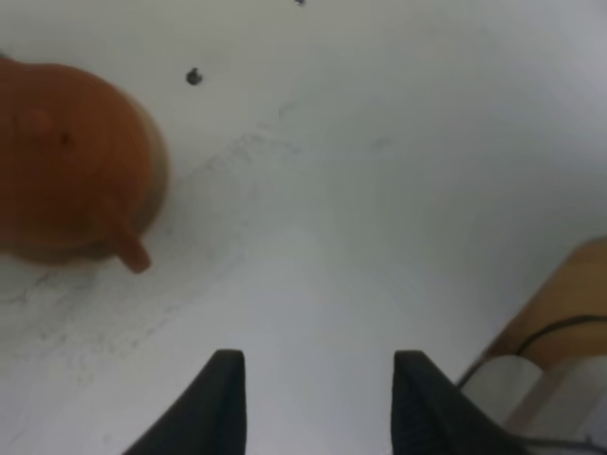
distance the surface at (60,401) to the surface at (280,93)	0.212 m
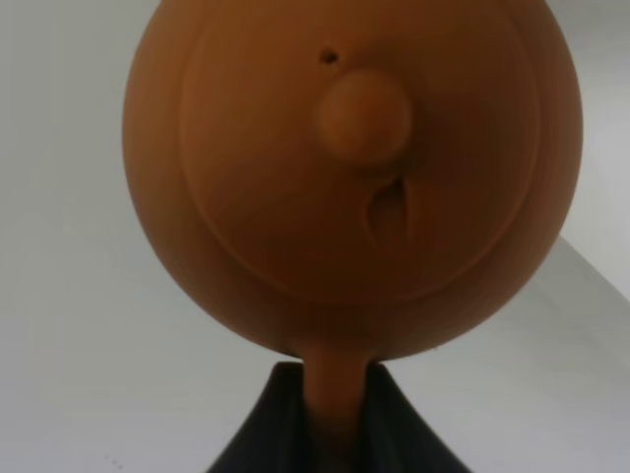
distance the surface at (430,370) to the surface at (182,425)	0.151 m
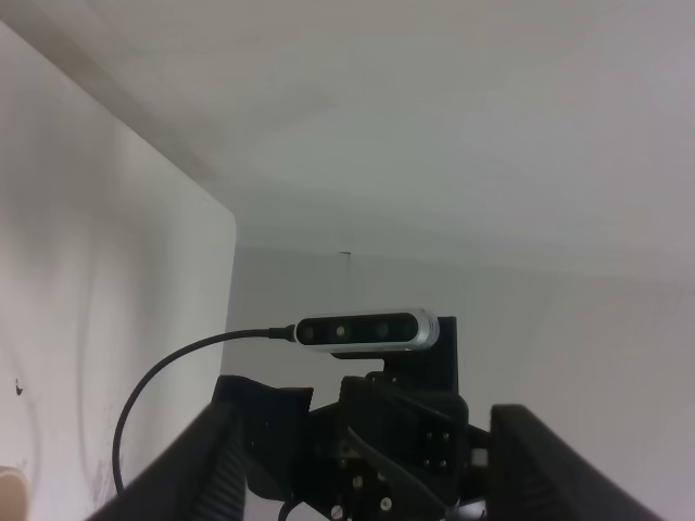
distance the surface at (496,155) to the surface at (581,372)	0.435 m
